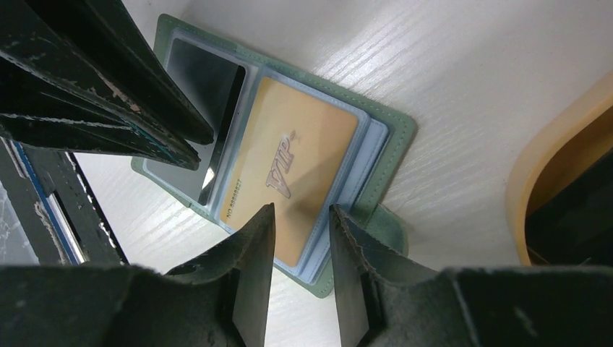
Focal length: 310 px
I wonder if the gold VIP card at pixel [303, 144] is further away from the camera than the black card at pixel [202, 79]. Write 1 for yes and 0 for no. 0
Find the distance between pixel [357, 296] and the camera. Answer in a sentence. The distance from the camera to pixel [357, 296] is 0.073 m.
Depth-wise, pixel [560, 236] or pixel [295, 37]: which comes first? Answer in a sentence. Of pixel [295, 37] and pixel [560, 236], the one nearer the lens is pixel [560, 236].
depth from camera for pixel [232, 26]
Answer in a sentence. From where the picture was taken, pixel [232, 26] is about 0.170 m away.
